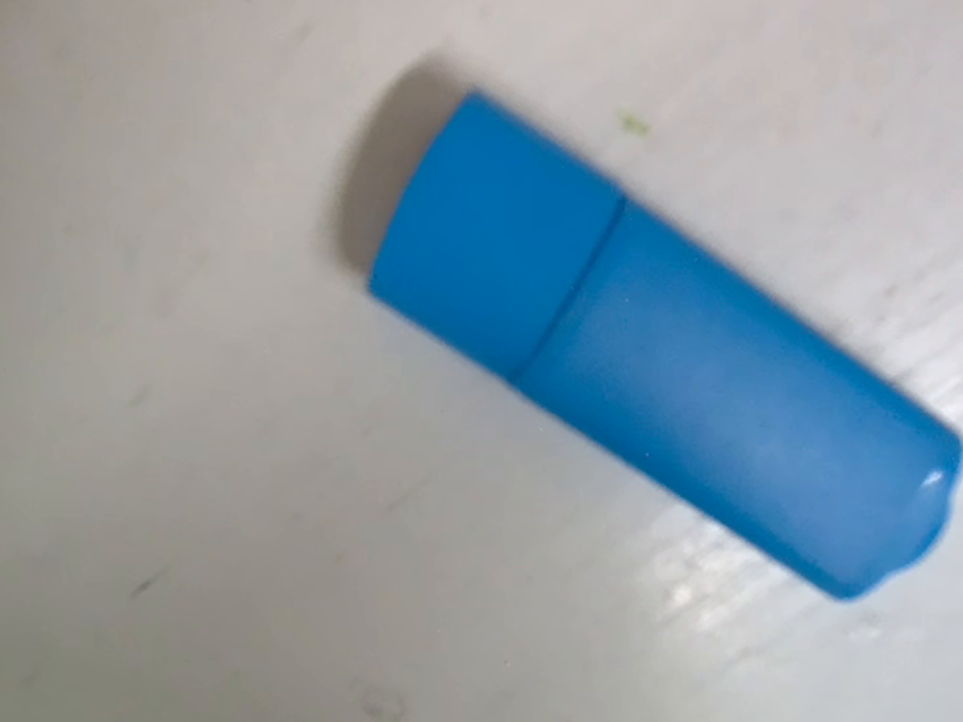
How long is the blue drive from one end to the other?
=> 4.9 centimeters
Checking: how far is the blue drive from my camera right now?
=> 6.5 centimeters
